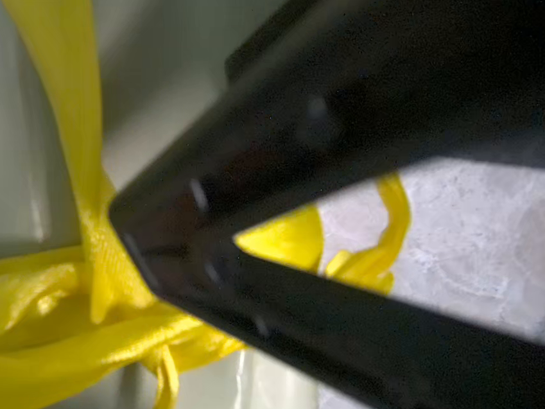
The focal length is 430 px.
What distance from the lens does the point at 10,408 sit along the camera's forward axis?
0.238 feet

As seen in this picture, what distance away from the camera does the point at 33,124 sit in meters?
0.078

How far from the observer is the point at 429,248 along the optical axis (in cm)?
21.4

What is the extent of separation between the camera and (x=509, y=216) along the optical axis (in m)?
0.230

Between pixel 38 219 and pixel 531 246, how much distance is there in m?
0.223

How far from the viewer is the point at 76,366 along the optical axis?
0.076 m

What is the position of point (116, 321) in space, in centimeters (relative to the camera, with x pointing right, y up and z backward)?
(-3.1, -2.2, -8.2)

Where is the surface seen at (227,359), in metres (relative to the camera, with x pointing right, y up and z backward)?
(-0.010, -0.034, -0.100)

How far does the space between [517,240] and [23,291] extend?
219 millimetres

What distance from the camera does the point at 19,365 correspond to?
0.072m

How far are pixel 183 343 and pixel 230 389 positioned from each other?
2.0cm

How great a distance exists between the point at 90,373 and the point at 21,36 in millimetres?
64

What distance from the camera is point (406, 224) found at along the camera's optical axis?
0.194m

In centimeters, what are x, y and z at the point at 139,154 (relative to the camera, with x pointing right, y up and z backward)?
(-2.7, 1.0, -8.6)

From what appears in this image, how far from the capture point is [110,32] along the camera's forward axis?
8.2cm

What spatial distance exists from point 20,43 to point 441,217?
184 mm

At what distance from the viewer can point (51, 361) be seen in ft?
0.244
